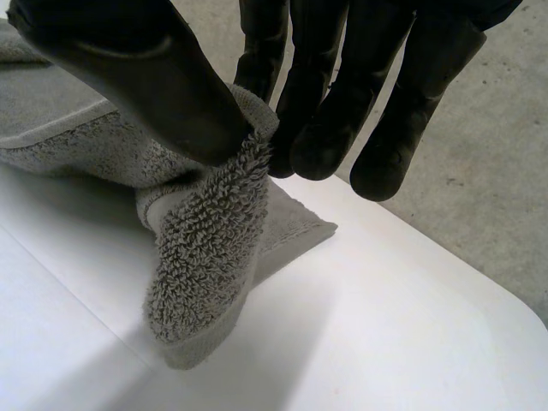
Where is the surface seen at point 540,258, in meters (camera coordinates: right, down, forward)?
(0.439, 0.090, 0.543)

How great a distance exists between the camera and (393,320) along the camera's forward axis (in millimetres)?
373

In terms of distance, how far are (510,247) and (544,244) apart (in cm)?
4.5

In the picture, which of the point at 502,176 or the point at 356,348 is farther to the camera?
the point at 502,176

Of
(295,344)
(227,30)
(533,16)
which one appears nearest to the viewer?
(295,344)

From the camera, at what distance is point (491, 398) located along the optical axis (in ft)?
1.131

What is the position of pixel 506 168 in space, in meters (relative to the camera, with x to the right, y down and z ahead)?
(0.380, -0.056, 0.540)

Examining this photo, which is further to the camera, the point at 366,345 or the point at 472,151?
the point at 472,151

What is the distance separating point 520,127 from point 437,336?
362mm

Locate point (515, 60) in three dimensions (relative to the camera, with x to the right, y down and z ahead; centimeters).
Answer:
(37.2, -21.6, 50.7)

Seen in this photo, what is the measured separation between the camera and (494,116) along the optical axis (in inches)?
20.97

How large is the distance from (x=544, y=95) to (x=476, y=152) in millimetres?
117

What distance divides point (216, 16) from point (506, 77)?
550 millimetres

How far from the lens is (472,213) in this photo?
1.880 ft

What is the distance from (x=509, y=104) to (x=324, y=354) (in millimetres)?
489

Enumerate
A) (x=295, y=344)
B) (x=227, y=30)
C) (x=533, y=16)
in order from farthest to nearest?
1. (x=227, y=30)
2. (x=533, y=16)
3. (x=295, y=344)

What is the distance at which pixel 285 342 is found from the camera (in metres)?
0.280

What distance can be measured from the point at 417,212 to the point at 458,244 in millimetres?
88

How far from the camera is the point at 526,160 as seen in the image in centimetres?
52.7

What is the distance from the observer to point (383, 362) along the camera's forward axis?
0.318 m

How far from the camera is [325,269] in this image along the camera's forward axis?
1.237ft

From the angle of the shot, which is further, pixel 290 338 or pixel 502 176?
pixel 502 176

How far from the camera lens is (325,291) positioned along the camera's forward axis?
13.84 inches
